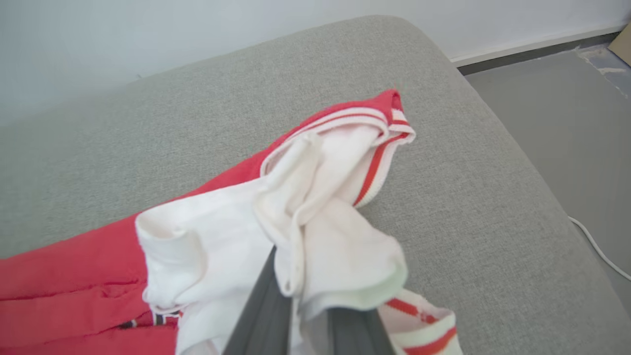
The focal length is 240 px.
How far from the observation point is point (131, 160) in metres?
0.250

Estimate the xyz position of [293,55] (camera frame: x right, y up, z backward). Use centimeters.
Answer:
(-2.6, 15.1, -30.3)

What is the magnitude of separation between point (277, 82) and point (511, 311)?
294mm

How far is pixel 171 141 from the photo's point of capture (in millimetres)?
254

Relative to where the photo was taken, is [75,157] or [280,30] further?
[280,30]

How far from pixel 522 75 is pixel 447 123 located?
0.684 metres

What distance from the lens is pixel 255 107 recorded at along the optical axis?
0.862 ft

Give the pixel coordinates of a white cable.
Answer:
[596, 247]

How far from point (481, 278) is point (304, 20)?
511 millimetres

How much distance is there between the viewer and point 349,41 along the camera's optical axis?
0.308 metres

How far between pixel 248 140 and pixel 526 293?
0.258 m

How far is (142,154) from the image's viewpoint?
0.252 metres

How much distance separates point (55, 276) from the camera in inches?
6.98

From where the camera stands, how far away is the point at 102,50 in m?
0.442

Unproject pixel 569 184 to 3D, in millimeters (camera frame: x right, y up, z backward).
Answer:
(558, -16, -510)

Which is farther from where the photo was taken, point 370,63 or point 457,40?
point 457,40

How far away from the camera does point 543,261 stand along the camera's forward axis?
17.4 centimetres

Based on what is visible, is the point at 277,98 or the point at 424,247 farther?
the point at 277,98
